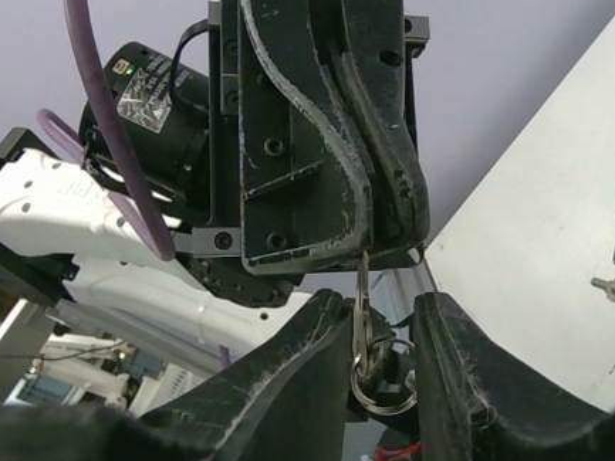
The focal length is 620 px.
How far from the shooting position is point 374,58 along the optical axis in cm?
18.8

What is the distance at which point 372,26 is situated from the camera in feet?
0.644

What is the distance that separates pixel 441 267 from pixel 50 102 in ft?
1.548

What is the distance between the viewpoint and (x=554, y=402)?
7.6 centimetres

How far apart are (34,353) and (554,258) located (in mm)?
892

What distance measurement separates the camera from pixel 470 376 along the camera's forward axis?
0.287 ft

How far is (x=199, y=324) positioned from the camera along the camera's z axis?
504mm

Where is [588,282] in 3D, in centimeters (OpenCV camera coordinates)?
(22.4, 4.2, 46.5)

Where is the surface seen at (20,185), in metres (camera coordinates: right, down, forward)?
(-0.192, -0.031, 0.446)

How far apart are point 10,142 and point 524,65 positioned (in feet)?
1.799

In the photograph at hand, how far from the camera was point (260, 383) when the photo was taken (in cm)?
8.8

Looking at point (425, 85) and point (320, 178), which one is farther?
point (425, 85)

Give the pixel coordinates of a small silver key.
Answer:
(362, 287)

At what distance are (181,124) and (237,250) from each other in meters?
0.099

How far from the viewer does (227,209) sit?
214 millimetres

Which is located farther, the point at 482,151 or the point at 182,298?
the point at 482,151

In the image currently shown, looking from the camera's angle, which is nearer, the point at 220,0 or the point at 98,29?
the point at 220,0

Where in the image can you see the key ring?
(371, 386)

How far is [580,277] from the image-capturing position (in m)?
0.478
